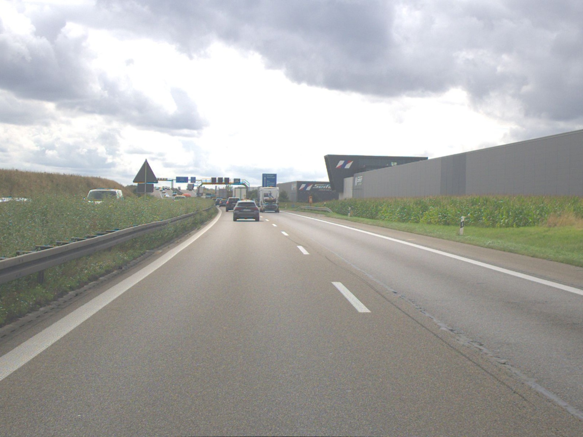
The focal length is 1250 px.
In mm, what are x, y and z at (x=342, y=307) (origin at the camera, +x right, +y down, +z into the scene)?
(713, 1251, 17597)

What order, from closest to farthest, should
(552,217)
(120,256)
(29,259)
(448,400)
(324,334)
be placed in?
(448,400)
(324,334)
(29,259)
(120,256)
(552,217)

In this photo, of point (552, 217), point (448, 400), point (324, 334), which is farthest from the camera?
point (552, 217)

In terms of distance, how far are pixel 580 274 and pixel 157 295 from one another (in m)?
10.5

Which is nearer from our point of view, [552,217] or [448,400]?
[448,400]

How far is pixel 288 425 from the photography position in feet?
27.9

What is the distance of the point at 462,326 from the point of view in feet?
49.5

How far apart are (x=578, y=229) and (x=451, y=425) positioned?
41.3 metres

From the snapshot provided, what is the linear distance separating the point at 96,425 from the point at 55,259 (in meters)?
10.4

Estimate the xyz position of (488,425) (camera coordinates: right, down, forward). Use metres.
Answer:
(1.32, 1.39, 8.44)

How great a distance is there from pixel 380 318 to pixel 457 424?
7.60 metres

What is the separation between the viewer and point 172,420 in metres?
8.62

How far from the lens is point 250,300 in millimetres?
18784

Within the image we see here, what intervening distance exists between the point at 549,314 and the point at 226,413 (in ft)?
29.4

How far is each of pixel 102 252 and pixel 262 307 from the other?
22.9 feet

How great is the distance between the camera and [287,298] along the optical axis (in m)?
19.1

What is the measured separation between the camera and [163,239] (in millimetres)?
36888

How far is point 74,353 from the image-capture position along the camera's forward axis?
1237 centimetres

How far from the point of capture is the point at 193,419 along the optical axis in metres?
8.70

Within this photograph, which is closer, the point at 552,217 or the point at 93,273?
the point at 93,273

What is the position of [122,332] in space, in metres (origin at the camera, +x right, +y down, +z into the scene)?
(-1.92, 1.29, 14.16)

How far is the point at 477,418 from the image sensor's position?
8.74m
